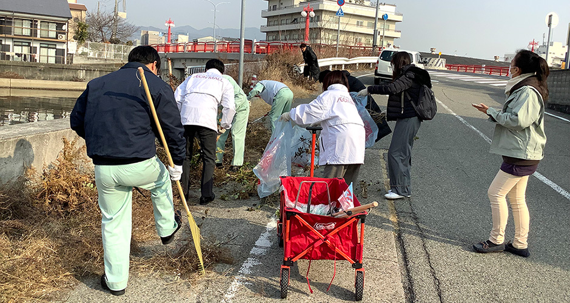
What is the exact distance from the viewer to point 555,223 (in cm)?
583

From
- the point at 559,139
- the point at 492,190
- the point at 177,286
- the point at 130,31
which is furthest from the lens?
the point at 130,31

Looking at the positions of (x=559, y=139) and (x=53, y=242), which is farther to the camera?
(x=559, y=139)

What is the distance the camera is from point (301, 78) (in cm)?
1845

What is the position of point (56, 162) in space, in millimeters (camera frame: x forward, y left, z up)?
(5625, 2653, -130)

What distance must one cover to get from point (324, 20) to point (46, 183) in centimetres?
5389

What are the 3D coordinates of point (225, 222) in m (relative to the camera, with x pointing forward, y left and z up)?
(5.54, 0.68, -0.81)

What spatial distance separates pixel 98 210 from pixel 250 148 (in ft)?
14.4

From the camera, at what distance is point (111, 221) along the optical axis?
3.66 metres

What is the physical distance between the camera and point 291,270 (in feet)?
14.3

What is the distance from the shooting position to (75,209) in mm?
5137

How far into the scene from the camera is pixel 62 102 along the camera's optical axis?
27.7m

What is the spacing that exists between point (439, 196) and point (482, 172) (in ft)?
5.98

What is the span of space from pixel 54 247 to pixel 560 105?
17486 millimetres

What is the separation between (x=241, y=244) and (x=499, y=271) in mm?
2447

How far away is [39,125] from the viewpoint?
5977mm

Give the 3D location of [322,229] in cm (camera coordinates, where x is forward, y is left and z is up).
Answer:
(382, -29, -61)

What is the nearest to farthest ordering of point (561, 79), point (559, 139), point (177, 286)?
point (177, 286) < point (559, 139) < point (561, 79)

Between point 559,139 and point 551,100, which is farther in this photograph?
point 551,100

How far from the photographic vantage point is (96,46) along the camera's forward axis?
44875mm

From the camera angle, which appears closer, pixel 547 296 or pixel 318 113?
pixel 547 296

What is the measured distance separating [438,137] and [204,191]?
21.8ft

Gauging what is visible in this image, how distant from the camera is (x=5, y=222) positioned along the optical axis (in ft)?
14.2
